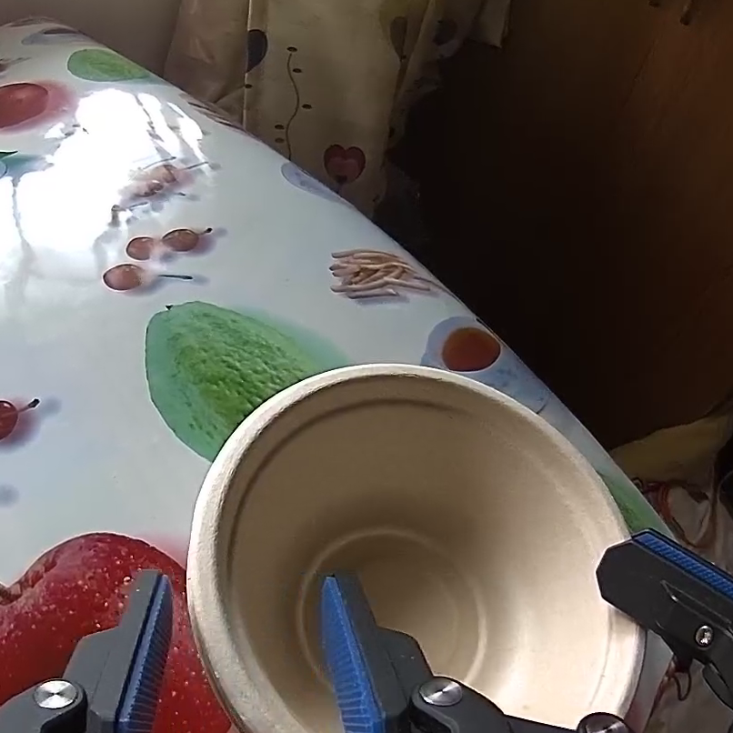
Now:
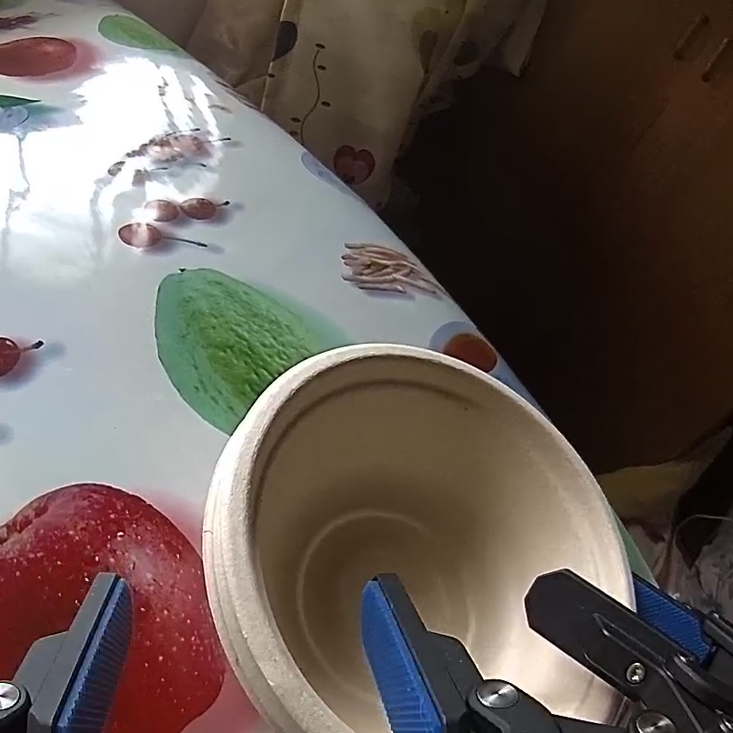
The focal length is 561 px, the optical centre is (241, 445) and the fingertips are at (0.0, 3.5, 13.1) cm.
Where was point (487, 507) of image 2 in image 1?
[483, 512]
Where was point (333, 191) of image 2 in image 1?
[318, 200]
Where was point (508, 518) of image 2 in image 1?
[506, 520]
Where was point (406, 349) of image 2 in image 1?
[379, 368]
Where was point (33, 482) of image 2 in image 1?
[40, 539]
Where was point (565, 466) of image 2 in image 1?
[561, 461]
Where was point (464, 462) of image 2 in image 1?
[454, 470]
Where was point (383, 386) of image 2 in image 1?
[359, 409]
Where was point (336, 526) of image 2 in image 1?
[333, 549]
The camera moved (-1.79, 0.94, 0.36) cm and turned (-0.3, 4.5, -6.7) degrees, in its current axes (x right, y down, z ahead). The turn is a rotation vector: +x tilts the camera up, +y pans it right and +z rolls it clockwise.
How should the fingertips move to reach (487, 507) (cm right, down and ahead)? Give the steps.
Match in image 1: (483, 512)
Lens distortion: noticeable, but triangulation still works here
Corrected for the turn = (483, 512) rotated by (0.3, -4.5, 6.7) degrees = (423, 532)
Shift in x = 423 − 487 = -64 px
Pixels from centre = 423 − 241 = 182 px
Depth = (focal length × move right − pixels from centre × move ahead) ÷ shift = (561 × (-1.79) − 182 × 0.36) ÷ (-64) = (-1004.19 − 65.52) ÷ (-64) = -1069.71 ÷ (-64) = 16.7 cm
Right of the camera ≈ 7.9 cm
Down from the camera ≈ 2.0 cm
Offset = (right, down, depth) − fingertips = (7.9, 2.0, 16.7) − (0.0, 3.5, 13.1) = (7.9, -1.5, 3.6) cm
Between the fingers? no
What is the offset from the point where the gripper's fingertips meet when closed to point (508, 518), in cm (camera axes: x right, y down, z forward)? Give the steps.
Match in image 1: (506, 520)
Lens distortion: noticeable, but triangulation still works here
Corrected for the turn = (506, 520) rotated by (0.3, -4.5, 6.7) degrees = (444, 542)
Shift in x = 444 − 508 = -64 px
Pixels from centre = 444 − 241 = 203 px
Depth = (focal length × move right − pixels from centre × move ahead) ÷ shift = (561 × (-1.79) − 203 × 0.36) ÷ (-64) = (-1004.19 − 73.08) ÷ (-64) = -1077.27 ÷ (-64) = 16.8 cm
Right of the camera ≈ 8.8 cm
Down from the camera ≈ 2.4 cm
Offset = (right, down, depth) − fingertips = (8.8, 2.4, 16.8) − (0.0, 3.5, 13.1) = (8.8, -1.1, 3.7) cm
Between the fingers? no
